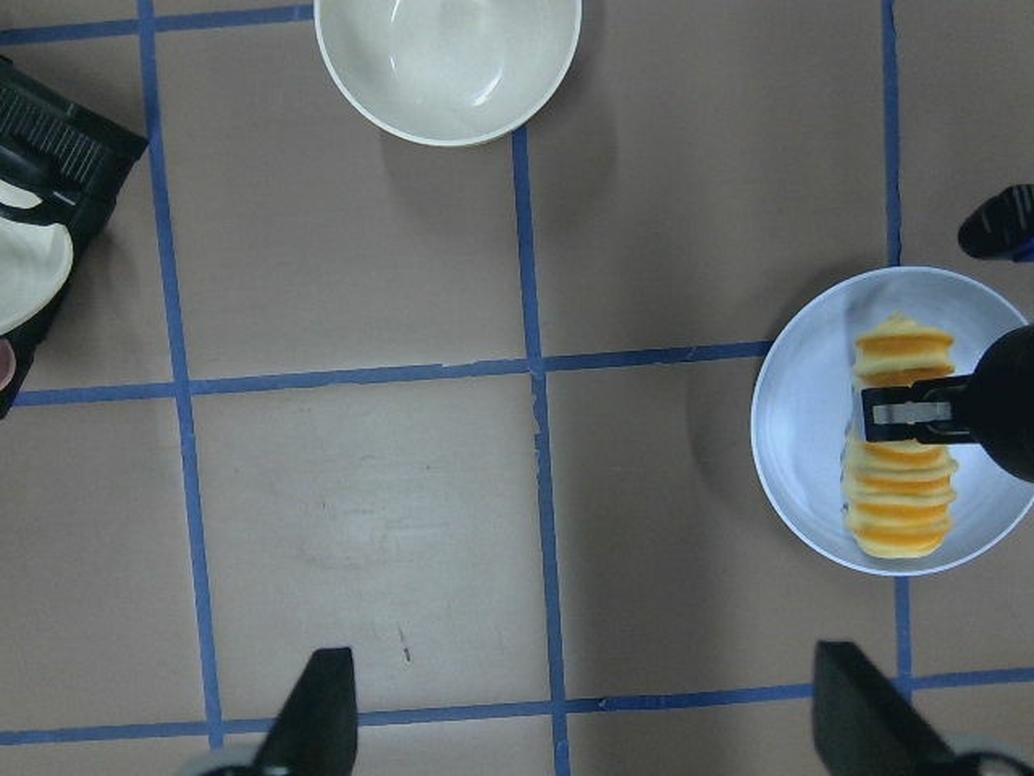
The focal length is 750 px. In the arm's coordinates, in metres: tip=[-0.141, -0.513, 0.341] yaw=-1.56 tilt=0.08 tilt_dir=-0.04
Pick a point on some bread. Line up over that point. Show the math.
Bread: pixel (899, 492)
Where the gripper would land: (542, 458)
Error right in the picture ≈ 0.224 m
Error up in the picture ≈ -0.022 m
Picture right, in the arm's axes = (cos(yaw), sin(yaw)) = (cos(-1.56), sin(-1.56)) = (0.011, -1.000)
Picture up, in the arm's axes = (-sin(yaw), cos(yaw)) = (1.000, 0.011)
Move = error right · picture right + error up · picture up = 0.224 · (0.011, -1.000) + (-0.022) · (1.000, 0.011) = (-0.020, -0.224) m
New position = tip + move = (-0.141, -0.513) + (-0.020, -0.224) = (-0.161, -0.737) m
Length of the move = √((-0.020)² + (-0.224)²) = 0.225 m
Lined up before the move (within 0.02 m)? 0.225 ≥ 0.02, so no
